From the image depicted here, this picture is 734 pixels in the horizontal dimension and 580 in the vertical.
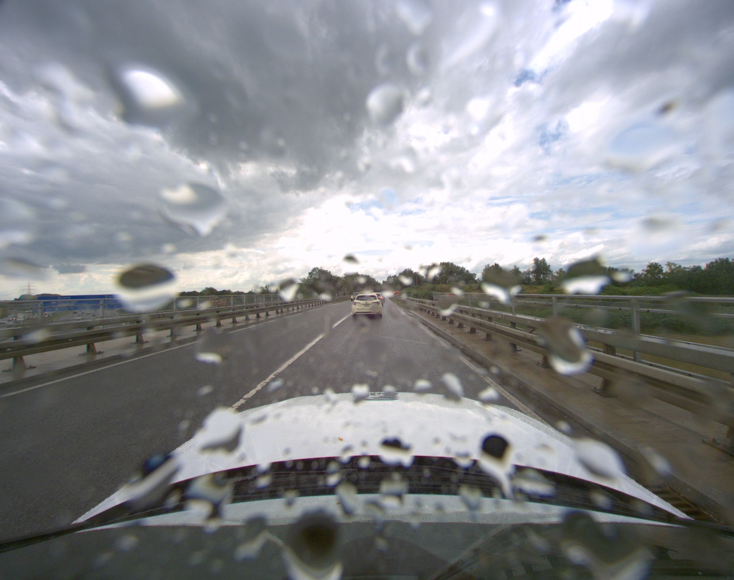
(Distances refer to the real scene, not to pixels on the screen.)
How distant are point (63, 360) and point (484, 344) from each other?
9.68 metres

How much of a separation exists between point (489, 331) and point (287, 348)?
5316mm

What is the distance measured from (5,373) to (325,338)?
6530 millimetres

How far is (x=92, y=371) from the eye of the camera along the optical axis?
5.32 meters

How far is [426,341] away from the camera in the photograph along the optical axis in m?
8.16

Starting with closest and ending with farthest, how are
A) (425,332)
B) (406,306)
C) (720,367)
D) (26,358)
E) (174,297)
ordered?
(26,358)
(425,332)
(174,297)
(406,306)
(720,367)

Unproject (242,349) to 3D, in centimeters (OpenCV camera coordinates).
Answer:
(-350, 162, 740)

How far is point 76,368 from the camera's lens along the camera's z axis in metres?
5.67

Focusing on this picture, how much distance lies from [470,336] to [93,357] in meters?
9.56

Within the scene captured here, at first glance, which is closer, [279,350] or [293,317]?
[279,350]

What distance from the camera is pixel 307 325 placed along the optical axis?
488 inches

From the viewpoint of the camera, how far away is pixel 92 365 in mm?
5883

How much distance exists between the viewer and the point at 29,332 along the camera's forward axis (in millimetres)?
5542

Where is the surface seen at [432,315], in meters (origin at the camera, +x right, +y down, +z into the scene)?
(3.43, 1.49, 15.57)

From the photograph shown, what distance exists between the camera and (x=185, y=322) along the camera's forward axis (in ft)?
31.8

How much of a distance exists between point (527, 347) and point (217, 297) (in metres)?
17.8

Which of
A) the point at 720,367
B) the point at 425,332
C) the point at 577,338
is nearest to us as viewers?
the point at 577,338

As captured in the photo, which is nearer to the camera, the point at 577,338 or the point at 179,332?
the point at 577,338

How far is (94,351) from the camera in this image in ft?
22.3

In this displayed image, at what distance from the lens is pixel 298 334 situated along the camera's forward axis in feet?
32.4

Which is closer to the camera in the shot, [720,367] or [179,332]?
[179,332]

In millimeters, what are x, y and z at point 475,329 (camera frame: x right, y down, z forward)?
(3470, 1366, 9198)

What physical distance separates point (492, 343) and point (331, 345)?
4.29m
